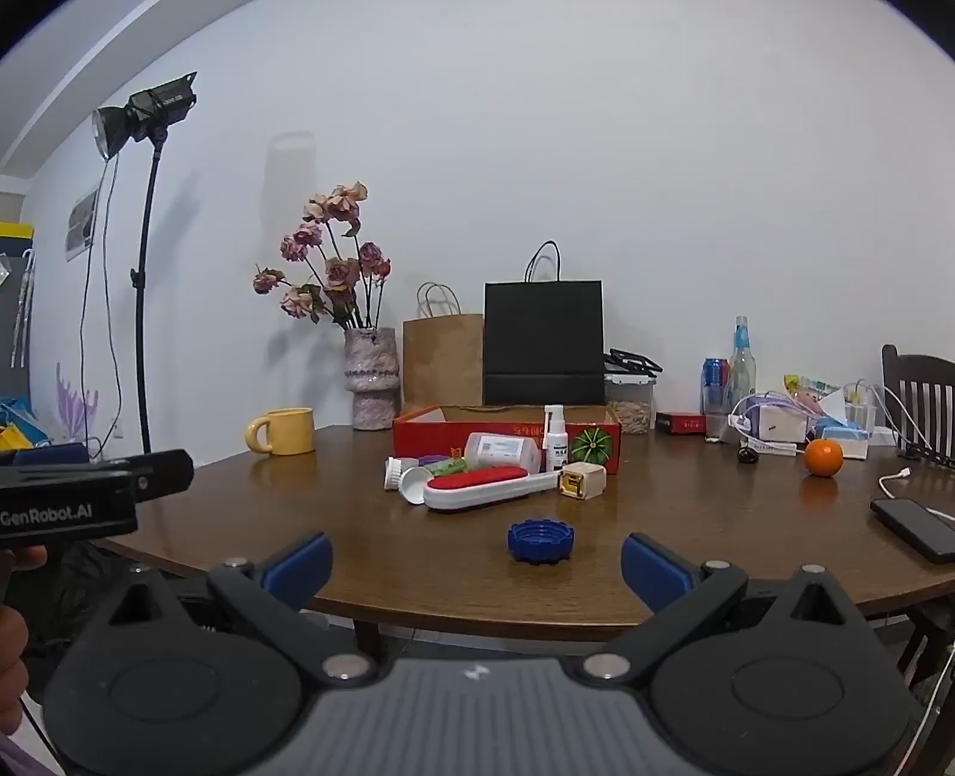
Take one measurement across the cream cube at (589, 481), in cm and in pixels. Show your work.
Physical size ≈ 5.7 cm
Edges: (559, 477), (606, 484)
Size in pixels = √((606 - 559)² + (484 - 477)²) = 48 px
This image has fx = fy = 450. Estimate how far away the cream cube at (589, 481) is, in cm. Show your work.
Depth = focal length · physical size / size in pixels = 450 · 5.7 / 48 = 53.4 cm
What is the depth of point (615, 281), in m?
0.955
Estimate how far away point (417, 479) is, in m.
0.494
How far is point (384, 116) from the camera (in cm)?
99.7
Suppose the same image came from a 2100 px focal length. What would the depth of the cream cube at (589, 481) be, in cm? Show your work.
Depth = focal length · physical size / size in pixels = 2100 · 5.7 / 48 = 249.4 cm
